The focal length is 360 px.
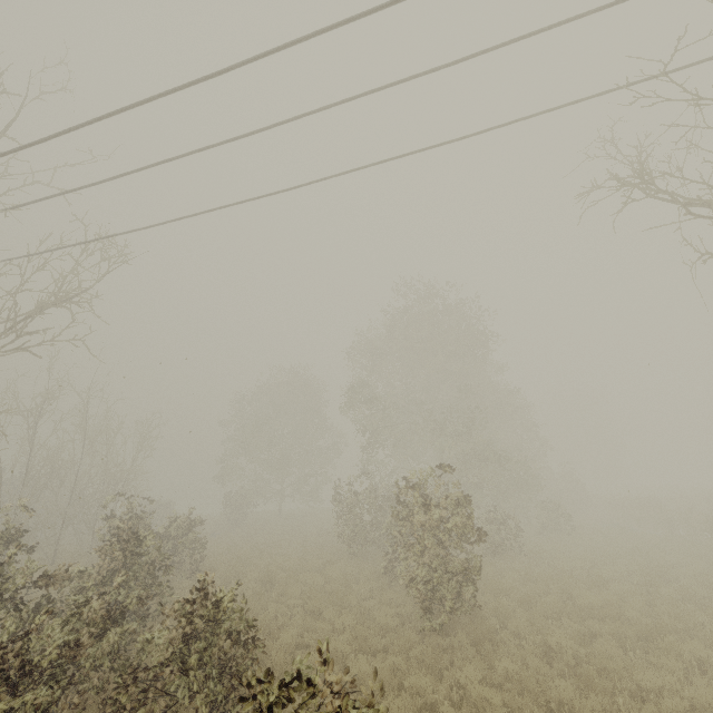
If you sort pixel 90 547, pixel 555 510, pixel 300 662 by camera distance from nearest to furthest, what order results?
pixel 300 662, pixel 90 547, pixel 555 510

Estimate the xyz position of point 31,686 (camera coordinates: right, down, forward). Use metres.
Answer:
(-4.87, 4.96, 5.35)

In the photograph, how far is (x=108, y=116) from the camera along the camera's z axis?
6.58 meters

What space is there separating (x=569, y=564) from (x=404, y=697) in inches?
494

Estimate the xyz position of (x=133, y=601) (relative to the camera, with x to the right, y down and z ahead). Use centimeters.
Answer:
(-463, 507, 739)

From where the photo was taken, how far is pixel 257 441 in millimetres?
32750

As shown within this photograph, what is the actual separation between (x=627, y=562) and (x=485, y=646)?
1211 centimetres

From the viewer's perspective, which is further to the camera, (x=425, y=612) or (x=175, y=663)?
(x=425, y=612)

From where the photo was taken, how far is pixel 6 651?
521 centimetres

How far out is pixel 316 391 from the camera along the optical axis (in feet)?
113

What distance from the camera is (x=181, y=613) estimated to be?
19.9 feet

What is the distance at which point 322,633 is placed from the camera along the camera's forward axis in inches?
370

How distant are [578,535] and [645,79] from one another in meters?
23.0

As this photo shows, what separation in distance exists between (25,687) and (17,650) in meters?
0.75

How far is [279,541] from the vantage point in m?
21.9

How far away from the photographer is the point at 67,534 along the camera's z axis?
29.2 meters

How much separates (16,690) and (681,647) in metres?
11.9

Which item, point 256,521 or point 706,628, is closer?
point 706,628

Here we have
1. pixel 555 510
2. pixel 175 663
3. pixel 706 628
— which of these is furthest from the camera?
pixel 555 510

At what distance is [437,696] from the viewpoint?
21.8 feet

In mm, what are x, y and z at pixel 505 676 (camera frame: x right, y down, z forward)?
(3075, 6622, 7371)

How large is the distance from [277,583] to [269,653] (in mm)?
6535

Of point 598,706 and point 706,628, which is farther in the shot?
point 706,628
